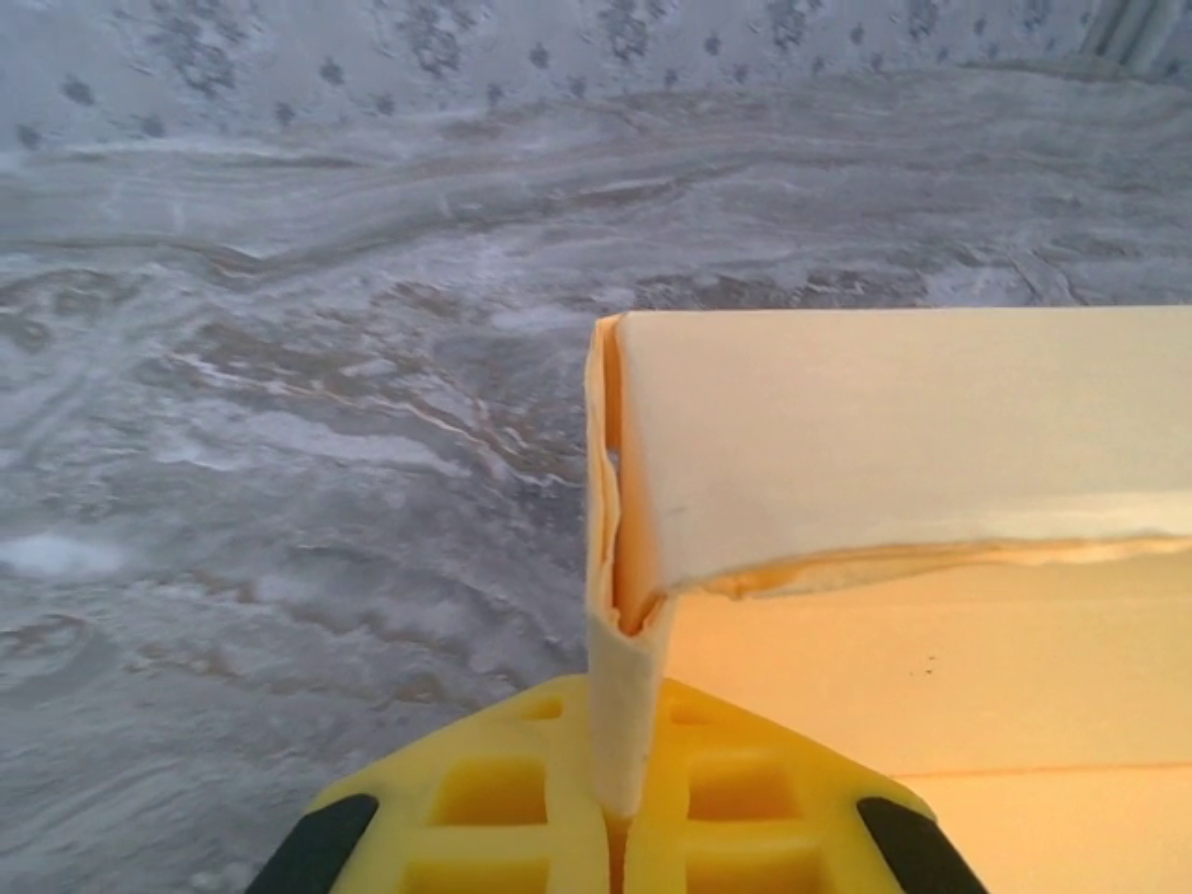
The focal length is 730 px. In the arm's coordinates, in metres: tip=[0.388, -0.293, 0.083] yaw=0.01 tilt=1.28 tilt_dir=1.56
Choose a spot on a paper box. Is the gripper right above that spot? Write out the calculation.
Paper box: at (891, 529)
Spot straight below the gripper: (615, 723)
Gap right in the image ≈ 0.016 m
Gap up in the image ≈ -0.008 m (as if seen from straight overhead; perspective puts the point's pixel above the landing spot)
Image right, in the arm's axes = (cos(yaw), sin(yaw)) = (cos(0.01), sin(0.01)) = (1.000, 0.010)
Image up, in the arm's axes = (-sin(yaw), cos(yaw)) = (-0.010, 1.000)
Move = gap right × image right + gap up × image up = 0.016 × (1.000, 0.010) + (-0.008) × (-0.010, 1.000) = (0.016, -0.008) m
Target = tip + move = (0.388, -0.293) + (0.016, -0.008) = (0.404, -0.301) m
Length of the move = √(0.016² + (-0.008)²) = 0.018 m
Lined up (within 0.02 m)? 0.018 < 0.02, so yes
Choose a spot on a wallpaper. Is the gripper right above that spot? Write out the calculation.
Wallpaper: at (94, 69)
Spot straight below the gripper: (615, 723)
Gap right in the image ≈ -0.243 m
Gap up in the image ≈ 0.320 m
Image right, in the arm's axes = (cos(yaw), sin(yaw)) = (cos(0.01), sin(0.01)) = (1.000, 0.010)
Image up, in the arm's axes = (-sin(yaw), cos(yaw)) = (-0.010, 1.000)
Move = gap right × image right + gap up × image up = -0.243 × (1.000, 0.010) + 0.320 × (-0.010, 1.000) = (-0.246, 0.318) m
Target = tip + move = (0.388, -0.293) + (-0.246, 0.318) = (0.142, 0.025) m
Length of the move = √((-0.246)² + 0.318²) = 0.402 m
Lined up (within 0.02 m)? 0.402 ≥ 0.02, so no
